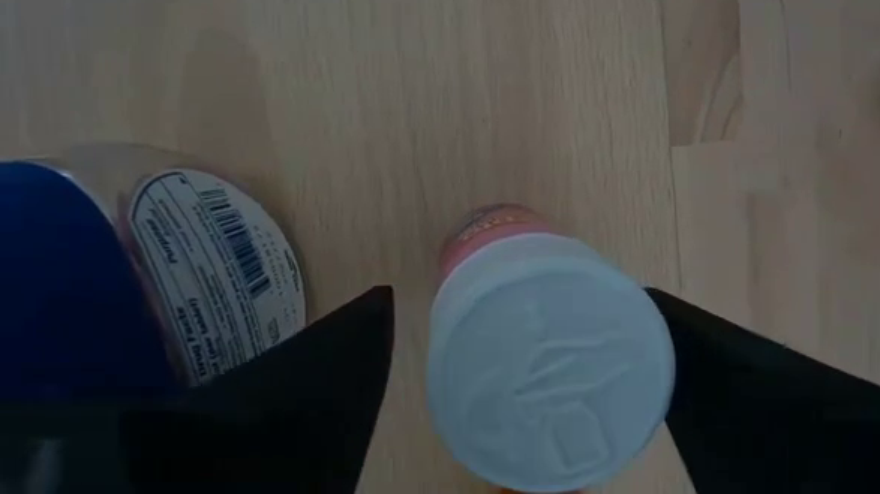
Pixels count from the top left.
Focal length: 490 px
Q: What do the fingertips have to move, sideways, up/down and forward/back, to reach the blue-capped bottle at pixel <89, 300>?
A: left by 6.5 cm, up by 2.3 cm, back by 3.7 cm
Q: how far r the fingers from the white cap at pixel <547, 358>
A: approx. 4.2 cm
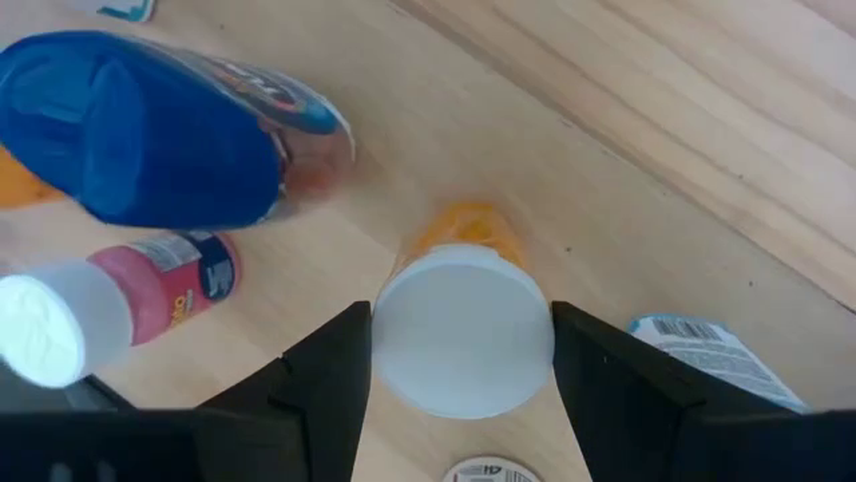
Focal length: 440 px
Q: What do the fingertips have to move, sideways, up/down and forward/back, to reach the orange pill bottle at pixel <463, 326>?
A: left by 0.1 cm, down by 0.1 cm, back by 0.3 cm
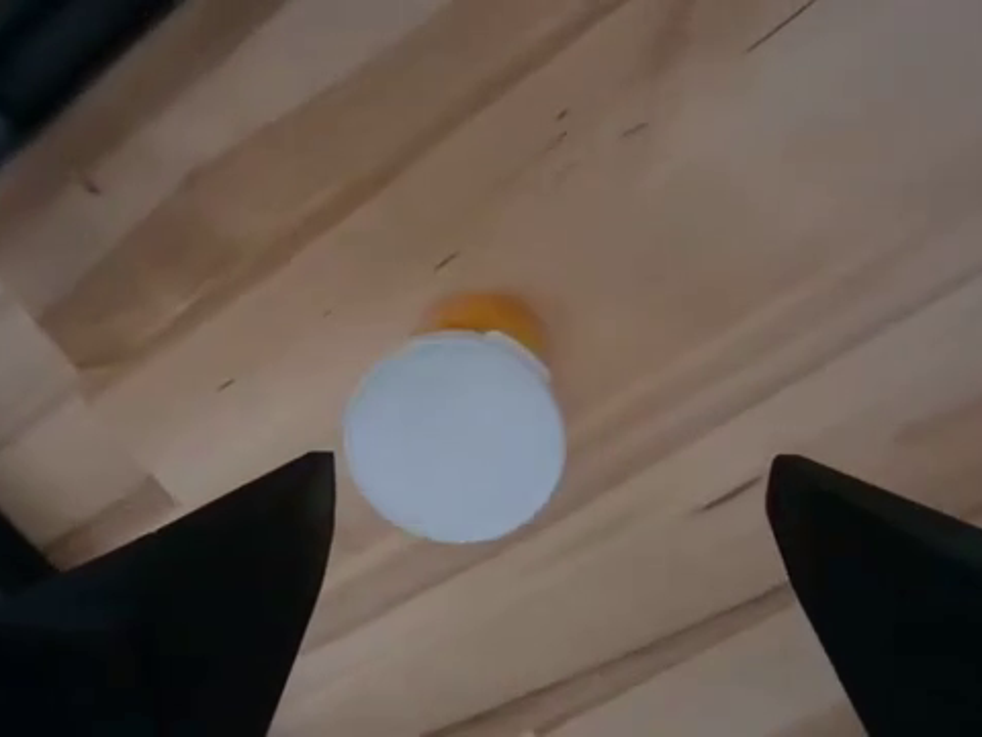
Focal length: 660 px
Q: What do the fingertips have to move, sideways, up/down and forward/back, to reach the white cap?
A: left by 2.0 cm, up by 0.0 cm, forward by 2.0 cm
